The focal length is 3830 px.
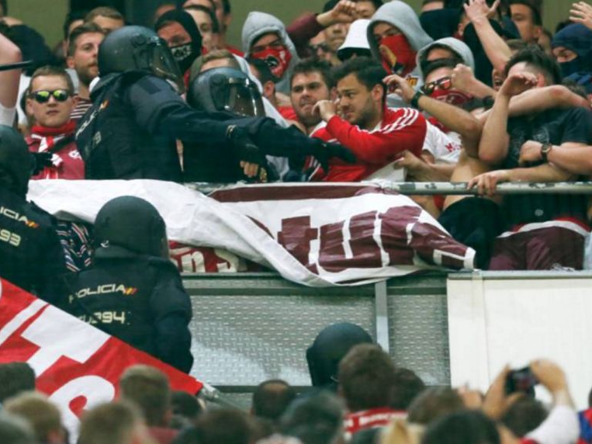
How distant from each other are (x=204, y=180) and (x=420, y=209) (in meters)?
1.52

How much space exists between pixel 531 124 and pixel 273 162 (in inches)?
83.6

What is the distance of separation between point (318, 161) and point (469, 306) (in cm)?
171

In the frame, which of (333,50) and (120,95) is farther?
(333,50)

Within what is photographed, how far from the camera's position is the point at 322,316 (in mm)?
20955

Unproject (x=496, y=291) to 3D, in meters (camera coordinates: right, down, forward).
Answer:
(1.09, 0.38, 20.79)

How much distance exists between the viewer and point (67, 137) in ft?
75.6

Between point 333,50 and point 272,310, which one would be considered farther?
point 333,50

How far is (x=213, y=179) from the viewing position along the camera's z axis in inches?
856

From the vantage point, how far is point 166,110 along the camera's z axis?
68.4ft

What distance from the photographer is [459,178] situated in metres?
21.7

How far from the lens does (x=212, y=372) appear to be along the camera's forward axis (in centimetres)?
2098

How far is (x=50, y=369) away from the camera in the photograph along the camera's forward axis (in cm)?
1936

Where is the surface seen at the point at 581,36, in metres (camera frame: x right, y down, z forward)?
(1.91, -1.24, 25.61)

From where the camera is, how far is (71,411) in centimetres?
1910

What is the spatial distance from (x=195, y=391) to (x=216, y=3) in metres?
9.84

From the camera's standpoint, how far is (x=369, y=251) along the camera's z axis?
20.7m

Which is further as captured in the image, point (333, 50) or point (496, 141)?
point (333, 50)

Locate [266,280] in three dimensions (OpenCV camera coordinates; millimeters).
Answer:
(-162, 321, 21031)

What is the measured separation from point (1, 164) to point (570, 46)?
6.87 metres

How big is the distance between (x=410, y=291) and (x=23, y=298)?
2.45 meters
